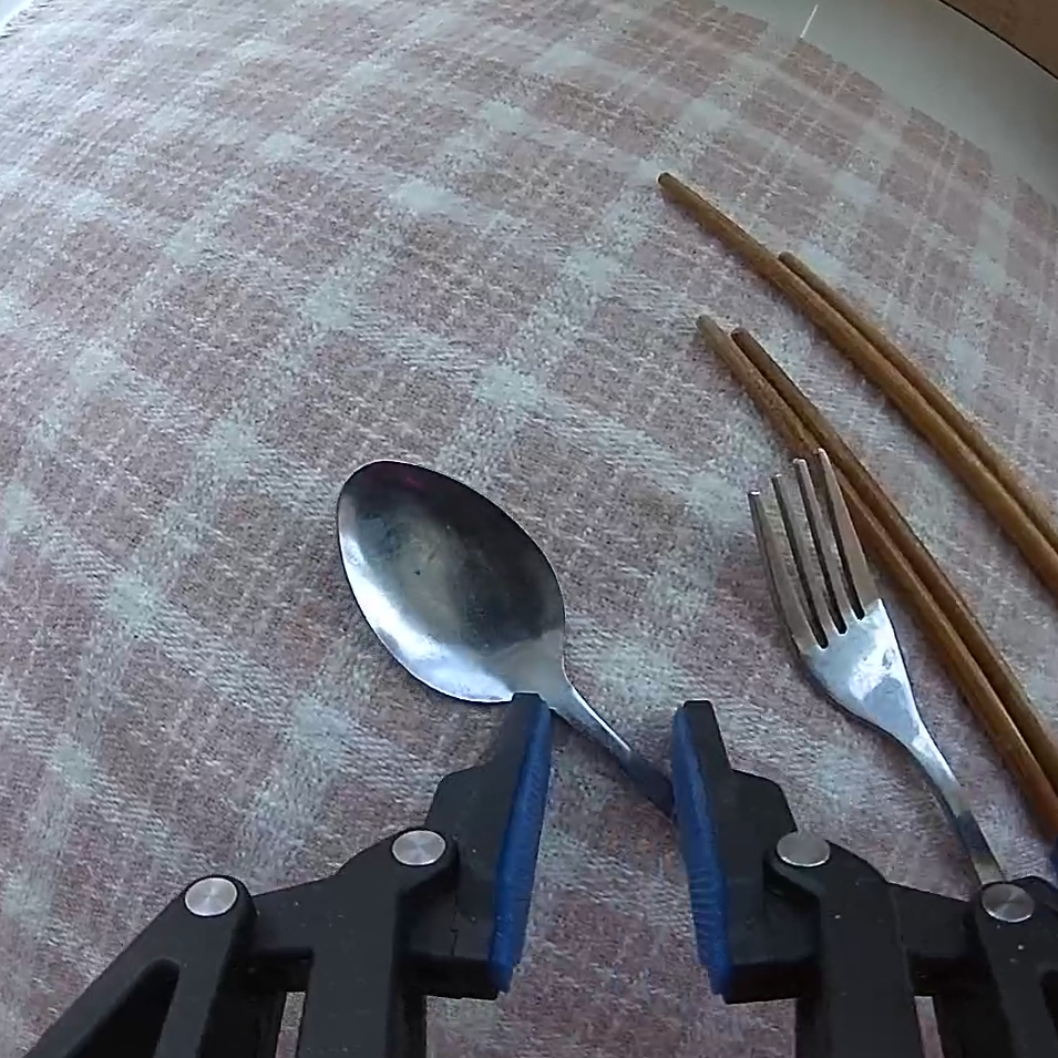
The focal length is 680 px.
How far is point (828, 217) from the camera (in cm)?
17.0
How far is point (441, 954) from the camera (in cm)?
6.4
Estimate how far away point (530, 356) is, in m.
0.14
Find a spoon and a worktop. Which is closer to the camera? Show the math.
Spoon: at (444, 577), depth ≈ 12.5 cm
Worktop: at (834, 3), depth ≈ 21.6 cm
Compare the depths: 12.5 < 21.6
Answer: spoon
